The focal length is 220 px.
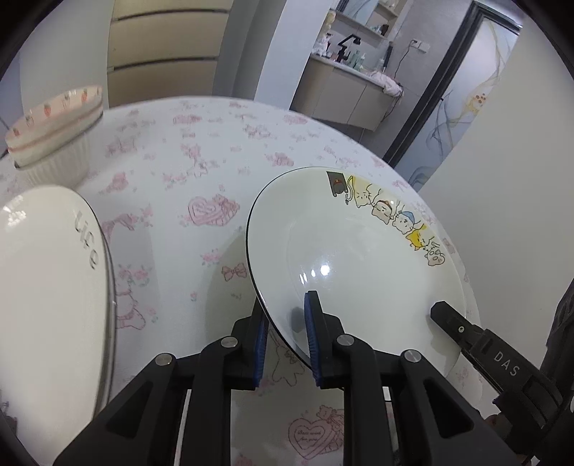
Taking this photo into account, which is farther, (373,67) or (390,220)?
(373,67)

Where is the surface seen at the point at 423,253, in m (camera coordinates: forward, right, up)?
(0.200, 0.144, -0.013)

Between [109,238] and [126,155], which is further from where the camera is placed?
[126,155]

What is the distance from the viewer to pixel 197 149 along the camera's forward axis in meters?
0.237

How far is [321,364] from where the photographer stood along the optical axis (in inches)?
2.65

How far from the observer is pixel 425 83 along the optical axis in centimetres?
114.3

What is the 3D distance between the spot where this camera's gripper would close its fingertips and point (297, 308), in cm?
1.0

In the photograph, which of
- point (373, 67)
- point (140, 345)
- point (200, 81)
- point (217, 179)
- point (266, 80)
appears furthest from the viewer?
point (373, 67)

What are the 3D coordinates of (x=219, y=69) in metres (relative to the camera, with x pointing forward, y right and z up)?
(1.109, -0.462, 1.178)

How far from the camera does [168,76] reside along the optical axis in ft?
2.160

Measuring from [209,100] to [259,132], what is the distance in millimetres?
153

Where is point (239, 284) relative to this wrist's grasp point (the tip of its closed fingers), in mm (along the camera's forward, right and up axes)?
(26, -34, 3)

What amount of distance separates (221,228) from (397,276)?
16.6 centimetres

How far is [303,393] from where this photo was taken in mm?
122

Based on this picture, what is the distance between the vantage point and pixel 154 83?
65.2 centimetres

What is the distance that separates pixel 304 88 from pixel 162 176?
132.0 cm

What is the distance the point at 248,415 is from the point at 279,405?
0.022 meters

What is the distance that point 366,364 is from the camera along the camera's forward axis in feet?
0.201

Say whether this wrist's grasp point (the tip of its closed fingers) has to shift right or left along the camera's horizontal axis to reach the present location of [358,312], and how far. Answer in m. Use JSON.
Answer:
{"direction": "right", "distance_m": 0.057}

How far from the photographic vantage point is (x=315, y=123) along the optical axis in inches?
15.45

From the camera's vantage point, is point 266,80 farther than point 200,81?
Yes

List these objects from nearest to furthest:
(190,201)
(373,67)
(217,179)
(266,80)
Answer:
1. (190,201)
2. (217,179)
3. (266,80)
4. (373,67)

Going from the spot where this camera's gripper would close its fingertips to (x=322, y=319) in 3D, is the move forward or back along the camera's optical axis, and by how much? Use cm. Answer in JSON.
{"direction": "back", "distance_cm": 4.0}

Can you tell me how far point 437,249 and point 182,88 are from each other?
1.103 metres

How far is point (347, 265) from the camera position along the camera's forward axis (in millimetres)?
182

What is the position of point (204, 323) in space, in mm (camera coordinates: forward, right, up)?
(132, -55, -54)

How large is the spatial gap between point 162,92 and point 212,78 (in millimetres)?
245
